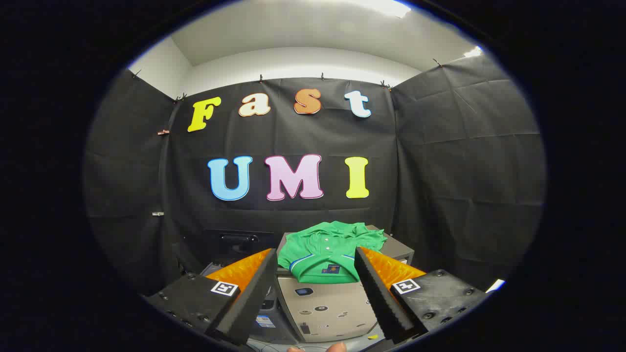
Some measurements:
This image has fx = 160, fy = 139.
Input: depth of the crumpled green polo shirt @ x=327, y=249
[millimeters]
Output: 408 mm
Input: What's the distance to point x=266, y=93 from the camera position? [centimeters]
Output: 98.6 cm
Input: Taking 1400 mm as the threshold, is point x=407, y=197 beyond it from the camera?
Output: No
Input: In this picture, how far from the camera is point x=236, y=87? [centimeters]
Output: 95.5 cm
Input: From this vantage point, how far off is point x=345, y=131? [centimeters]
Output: 104.8 cm
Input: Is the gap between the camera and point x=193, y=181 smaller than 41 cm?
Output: No
